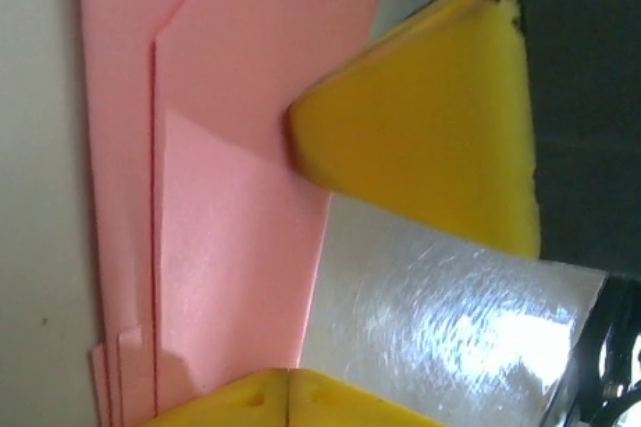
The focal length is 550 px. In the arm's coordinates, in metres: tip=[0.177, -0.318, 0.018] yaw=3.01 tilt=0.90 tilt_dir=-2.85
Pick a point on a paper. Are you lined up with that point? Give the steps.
Paper: pixel (230, 128)
Where the gripper would land if lowered straight down: (267, 390)
Error right in the picture ≈ -0.008 m
Error up in the picture ≈ 0.046 m
Picture right, in the arm's axes = (cos(yaw), sin(yaw)) = (cos(3.01), sin(3.01)) = (-0.991, 0.131)
Picture up, in the arm's axes = (-sin(yaw), cos(yaw)) = (-0.131, -0.991)
Move = error right × picture right + error up × picture up = -0.008 × (-0.991, 0.131) + 0.046 × (-0.131, -0.991) = (0.002, -0.047) m
Goal = tip + move = (0.177, -0.318) + (0.002, -0.047) = (0.179, -0.365) m
Length of the move = √(0.002² + (-0.047)²) = 0.047 m
Lined up (within 0.02 m)? 0.047 ≥ 0.02, so no
